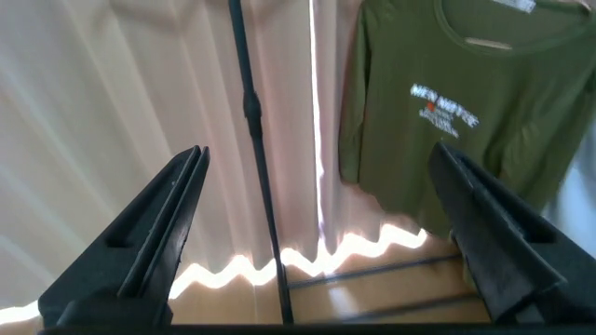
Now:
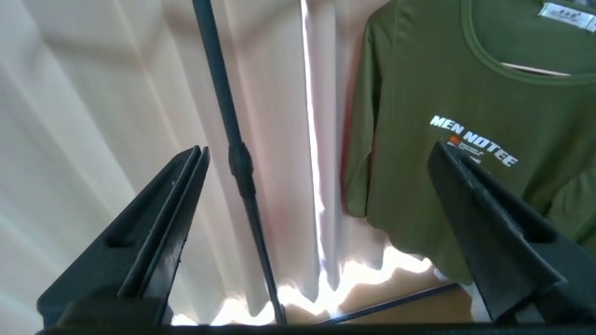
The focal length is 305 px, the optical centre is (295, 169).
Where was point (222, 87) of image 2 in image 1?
[240, 43]
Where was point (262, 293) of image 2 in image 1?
[267, 250]
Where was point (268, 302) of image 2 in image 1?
[272, 260]
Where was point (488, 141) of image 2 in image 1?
[456, 107]
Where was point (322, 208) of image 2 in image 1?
[322, 172]
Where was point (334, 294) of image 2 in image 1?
[331, 258]
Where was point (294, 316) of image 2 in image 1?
[294, 276]
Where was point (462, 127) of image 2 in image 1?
[436, 96]
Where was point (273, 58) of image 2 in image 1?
[284, 31]
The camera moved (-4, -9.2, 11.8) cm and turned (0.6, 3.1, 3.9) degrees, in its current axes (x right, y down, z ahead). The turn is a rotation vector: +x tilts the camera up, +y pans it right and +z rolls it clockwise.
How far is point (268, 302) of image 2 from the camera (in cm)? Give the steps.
In image 1: (272, 260)
Lens distortion: small
With the camera's turn undone = (272, 260) rotated by (-0.6, -3.1, -3.9) degrees = (262, 266)
Disparity in y = 266 − 302 = -36 px
Pixels from centre = 266 − 169 = 97 px
Depth = (focal length × move down − pixels from centre × move ahead) ÷ disparity = (305 × (-9.2) − 97 × 11.8) ÷ (-36) = (-2806 − 1144.6) ÷ (-36) = -3950.6 ÷ (-36) = 109.7 cm
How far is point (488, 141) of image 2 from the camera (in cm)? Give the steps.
In image 1: (456, 107)
Lens distortion: small
With the camera's turn undone = (456, 107) rotated by (-0.6, -3.1, -3.9) degrees = (431, 102)
Disparity in x = 431 − 488 = -57 px
Pixels from centre = 431 − 295 = 136 px
Depth = (focal length × move right − pixels from centre × move ahead) ÷ disparity = (305 × (-4) − 136 × 11.8) ÷ (-57) = (-1220 − 1604.8) ÷ (-57) = -2824.8 ÷ (-57) = 49.6 cm
